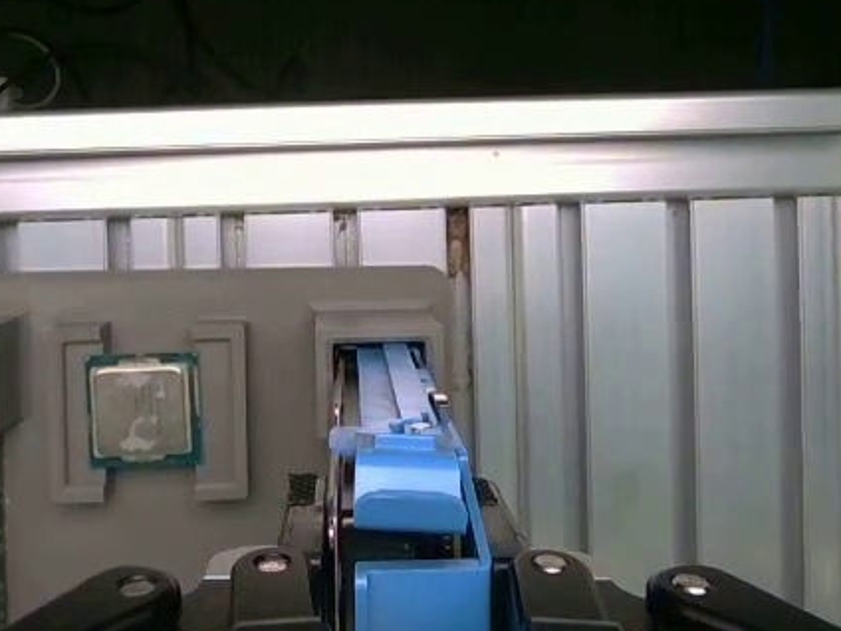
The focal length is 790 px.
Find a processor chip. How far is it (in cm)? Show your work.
Pixel: (143, 415)
Opposite edges: (86, 413), (201, 407)
Apparent span = sqrt((201 - 86)^2 + (413 - 407)^2) = 115 px
Physical span: about 3.8 cm
Distance from the camera = focal length * physical span / apparent span = 790 * 3.8 / 115 = 26.1 cm
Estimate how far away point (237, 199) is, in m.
0.28
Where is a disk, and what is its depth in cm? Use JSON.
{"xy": [395, 403], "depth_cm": 17.5}
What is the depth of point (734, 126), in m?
0.28
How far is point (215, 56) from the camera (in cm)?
109.3
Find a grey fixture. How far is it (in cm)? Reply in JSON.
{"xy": [42, 316], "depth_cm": 26.5}
